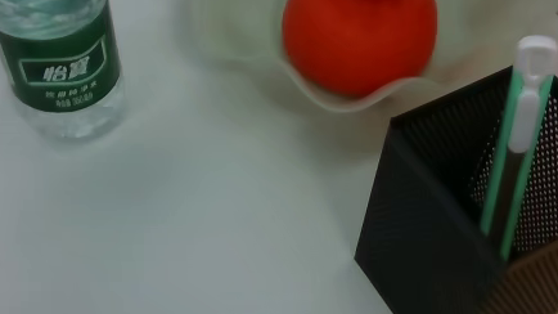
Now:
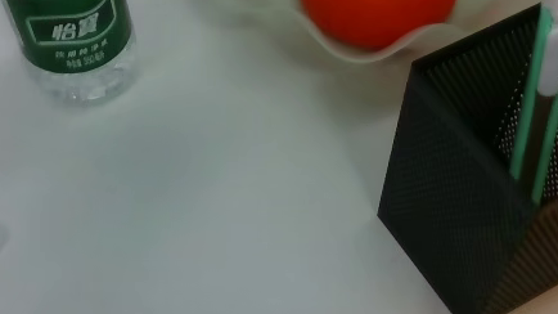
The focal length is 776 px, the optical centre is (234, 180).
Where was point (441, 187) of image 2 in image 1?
[416, 237]
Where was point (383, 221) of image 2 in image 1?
[360, 265]
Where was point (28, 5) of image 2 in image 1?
[21, 47]
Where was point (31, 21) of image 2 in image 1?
[23, 62]
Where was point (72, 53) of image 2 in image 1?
[62, 93]
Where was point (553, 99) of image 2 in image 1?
[523, 157]
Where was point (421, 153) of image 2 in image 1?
[397, 204]
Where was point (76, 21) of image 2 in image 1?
[67, 63]
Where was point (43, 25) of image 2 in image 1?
[34, 66]
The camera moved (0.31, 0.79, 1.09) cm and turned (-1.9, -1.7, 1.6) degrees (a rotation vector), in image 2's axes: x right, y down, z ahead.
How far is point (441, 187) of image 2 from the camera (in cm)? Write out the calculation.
Same point in image 1: (416, 237)
Lens distortion: small
With the camera's turn undone = (416, 237) rotated by (1.9, 1.7, -1.6) degrees = (441, 206)
Shift in y = 206 - 187 = 19 px
Pixels from centre = 206 - 180 = 26 px
Depth = (focal length * move down - pixels from centre * move ahead) / shift = (776 * 0.79 - 26 * 1.09) / 19 = (613.04 - 28.34) / 19 = 584.7 / 19 = 30.8 cm
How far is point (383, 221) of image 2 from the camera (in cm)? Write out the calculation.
Same point in image 1: (360, 265)
Lens distortion: small
With the camera's turn undone = (360, 265) rotated by (1.9, 1.7, -1.6) degrees = (385, 236)
Shift in y = 236 - 221 = 15 px
Pixels from centre = 236 - 180 = 56 px
Depth = (focal length * move down - pixels from centre * move ahead) / shift = (776 * 0.79 - 56 * 1.09) / 15 = (613.04 - 61.04) / 15 = 552 / 15 = 36.8 cm
